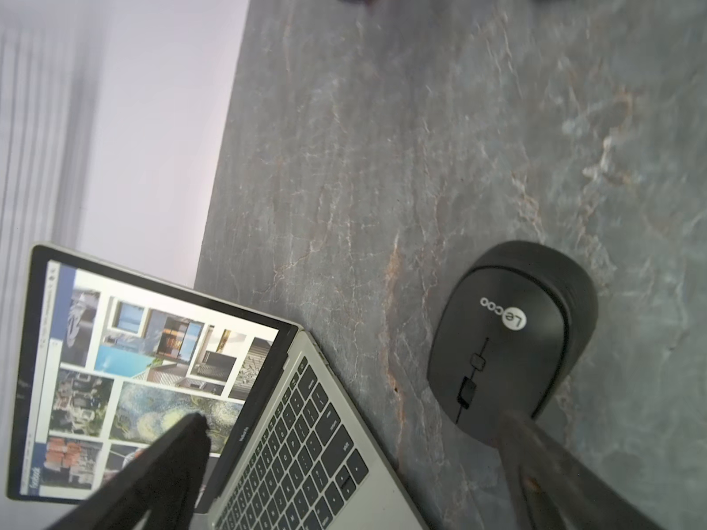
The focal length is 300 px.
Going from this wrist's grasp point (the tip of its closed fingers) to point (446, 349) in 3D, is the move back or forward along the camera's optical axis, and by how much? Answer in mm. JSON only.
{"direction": "forward", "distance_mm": 60}

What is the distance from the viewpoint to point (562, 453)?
0.07 metres

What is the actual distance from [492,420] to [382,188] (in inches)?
6.30

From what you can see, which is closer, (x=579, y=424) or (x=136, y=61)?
(x=579, y=424)

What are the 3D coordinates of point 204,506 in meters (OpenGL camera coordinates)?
(-0.197, -0.299, -0.392)

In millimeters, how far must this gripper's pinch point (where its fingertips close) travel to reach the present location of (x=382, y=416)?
133

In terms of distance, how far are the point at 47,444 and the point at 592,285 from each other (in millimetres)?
473

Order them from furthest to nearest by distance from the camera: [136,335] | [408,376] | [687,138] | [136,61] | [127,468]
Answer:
1. [136,61]
2. [136,335]
3. [408,376]
4. [687,138]
5. [127,468]

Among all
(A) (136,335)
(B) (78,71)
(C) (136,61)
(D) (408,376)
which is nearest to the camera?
(D) (408,376)

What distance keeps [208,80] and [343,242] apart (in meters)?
0.42

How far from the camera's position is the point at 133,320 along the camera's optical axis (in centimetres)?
24.8

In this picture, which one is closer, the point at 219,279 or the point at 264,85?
the point at 264,85

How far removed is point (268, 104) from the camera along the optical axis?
0.38 metres

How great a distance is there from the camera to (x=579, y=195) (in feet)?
0.48

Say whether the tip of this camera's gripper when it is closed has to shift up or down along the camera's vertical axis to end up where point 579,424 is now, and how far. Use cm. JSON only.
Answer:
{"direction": "down", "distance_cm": 1.9}

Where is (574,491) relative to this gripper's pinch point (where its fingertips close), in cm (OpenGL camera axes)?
(4.5, 0.8, 3.6)

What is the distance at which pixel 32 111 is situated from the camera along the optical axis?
37.6cm

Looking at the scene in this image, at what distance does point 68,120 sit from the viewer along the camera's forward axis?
1.313 ft

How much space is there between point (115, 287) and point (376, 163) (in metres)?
0.23

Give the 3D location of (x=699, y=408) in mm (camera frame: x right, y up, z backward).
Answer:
(130, -51, -115)

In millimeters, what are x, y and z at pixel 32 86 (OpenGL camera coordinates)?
(-412, 214, -370)

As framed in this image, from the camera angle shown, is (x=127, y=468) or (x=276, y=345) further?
(x=276, y=345)

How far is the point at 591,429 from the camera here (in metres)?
0.14

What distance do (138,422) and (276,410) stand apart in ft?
0.47

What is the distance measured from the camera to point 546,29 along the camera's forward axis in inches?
6.34

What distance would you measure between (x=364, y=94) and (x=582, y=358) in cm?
23.2

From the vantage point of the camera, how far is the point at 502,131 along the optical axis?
0.17 m
